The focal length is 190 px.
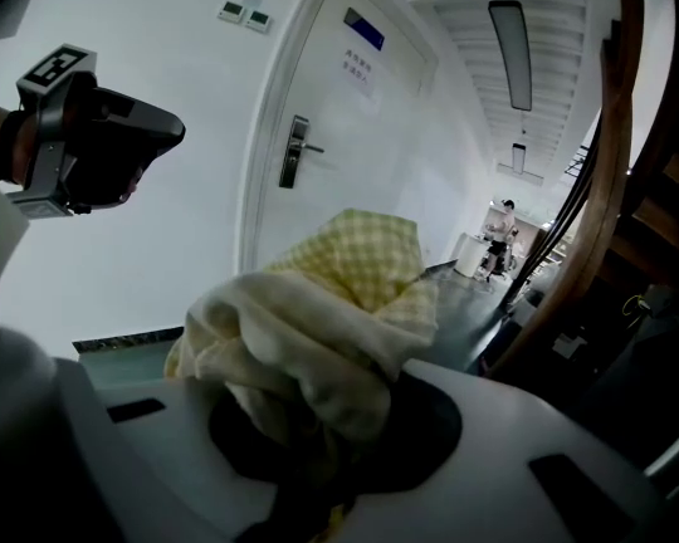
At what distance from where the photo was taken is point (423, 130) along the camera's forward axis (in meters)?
1.153

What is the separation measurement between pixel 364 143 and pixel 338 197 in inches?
13.70

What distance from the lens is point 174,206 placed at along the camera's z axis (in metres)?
0.572

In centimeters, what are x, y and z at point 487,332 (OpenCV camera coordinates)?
(151.1, 64.4, 159.8)

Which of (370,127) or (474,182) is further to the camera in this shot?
(474,182)

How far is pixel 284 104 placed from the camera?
60.4 cm

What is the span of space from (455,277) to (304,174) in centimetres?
295.1

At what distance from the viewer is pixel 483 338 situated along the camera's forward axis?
4.872 ft

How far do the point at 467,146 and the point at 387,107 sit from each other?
155.2cm

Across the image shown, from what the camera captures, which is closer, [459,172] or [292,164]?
[292,164]

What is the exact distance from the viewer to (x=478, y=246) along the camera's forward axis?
285.8 centimetres

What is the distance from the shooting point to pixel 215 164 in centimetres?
59.0

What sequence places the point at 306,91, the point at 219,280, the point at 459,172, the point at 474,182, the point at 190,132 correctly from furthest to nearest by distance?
the point at 474,182, the point at 459,172, the point at 219,280, the point at 306,91, the point at 190,132

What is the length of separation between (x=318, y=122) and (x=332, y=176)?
0.930ft

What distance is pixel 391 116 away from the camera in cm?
93.2

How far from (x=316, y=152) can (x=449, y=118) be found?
146.4cm

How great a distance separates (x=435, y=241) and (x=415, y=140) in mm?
1500

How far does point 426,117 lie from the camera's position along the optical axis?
1.104 metres

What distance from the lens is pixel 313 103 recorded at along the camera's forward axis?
2.179ft

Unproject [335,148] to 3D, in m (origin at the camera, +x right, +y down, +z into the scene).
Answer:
(-0.025, -0.627, 0.856)

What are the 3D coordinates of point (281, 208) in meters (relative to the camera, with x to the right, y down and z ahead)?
(-0.283, -0.304, 0.857)

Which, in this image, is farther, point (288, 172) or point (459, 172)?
point (459, 172)

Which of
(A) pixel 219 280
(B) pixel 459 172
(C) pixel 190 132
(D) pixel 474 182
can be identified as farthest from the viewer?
(D) pixel 474 182
